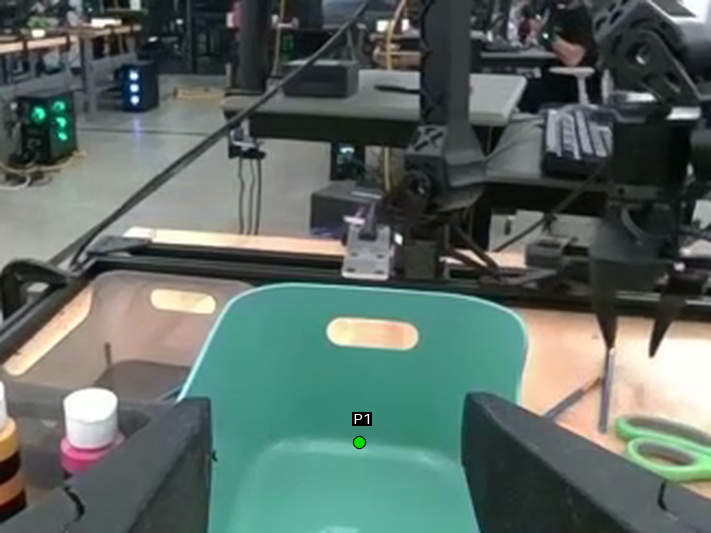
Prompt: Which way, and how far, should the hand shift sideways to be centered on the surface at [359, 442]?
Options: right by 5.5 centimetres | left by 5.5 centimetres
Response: right by 5.5 centimetres

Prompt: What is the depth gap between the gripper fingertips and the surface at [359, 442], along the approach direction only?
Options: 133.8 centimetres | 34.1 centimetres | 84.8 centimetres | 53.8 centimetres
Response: 34.1 centimetres

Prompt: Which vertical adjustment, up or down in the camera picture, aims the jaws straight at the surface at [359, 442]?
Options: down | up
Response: down

